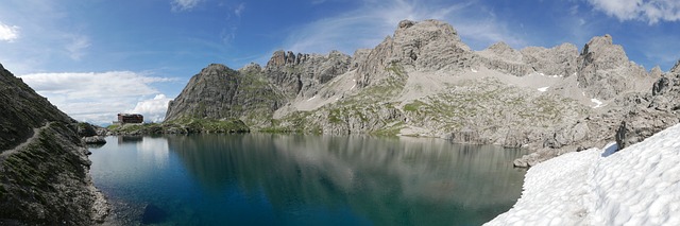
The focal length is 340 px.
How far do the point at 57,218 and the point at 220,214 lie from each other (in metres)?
20.8

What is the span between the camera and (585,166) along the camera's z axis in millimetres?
43250

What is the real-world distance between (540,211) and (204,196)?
6014 centimetres

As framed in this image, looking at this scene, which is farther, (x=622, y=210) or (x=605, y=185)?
(x=605, y=185)

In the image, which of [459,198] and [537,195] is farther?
[459,198]

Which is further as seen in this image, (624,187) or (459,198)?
(459,198)

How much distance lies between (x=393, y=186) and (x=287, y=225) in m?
35.6

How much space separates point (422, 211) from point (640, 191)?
130ft

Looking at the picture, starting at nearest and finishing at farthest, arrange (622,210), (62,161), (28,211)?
(622,210) → (28,211) → (62,161)

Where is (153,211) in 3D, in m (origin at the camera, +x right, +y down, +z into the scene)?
(-30.24, 16.03, 55.16)

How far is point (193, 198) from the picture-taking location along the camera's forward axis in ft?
219

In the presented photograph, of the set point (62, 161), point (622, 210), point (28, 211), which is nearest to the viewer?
point (622, 210)

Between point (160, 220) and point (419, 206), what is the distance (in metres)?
42.0

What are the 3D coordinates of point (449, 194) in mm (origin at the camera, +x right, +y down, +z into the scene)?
(22334, 16615, 69062)

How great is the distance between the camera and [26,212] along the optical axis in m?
37.9

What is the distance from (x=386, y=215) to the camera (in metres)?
55.8

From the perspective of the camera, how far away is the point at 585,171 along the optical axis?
37.6 metres

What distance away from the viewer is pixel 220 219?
53031mm

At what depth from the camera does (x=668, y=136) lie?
26984 millimetres

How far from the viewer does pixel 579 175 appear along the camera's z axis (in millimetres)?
37406

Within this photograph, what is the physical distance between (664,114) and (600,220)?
31.5 m

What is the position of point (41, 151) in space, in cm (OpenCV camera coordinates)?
(-5658, 726, 6456)

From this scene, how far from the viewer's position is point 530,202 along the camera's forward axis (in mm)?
40438
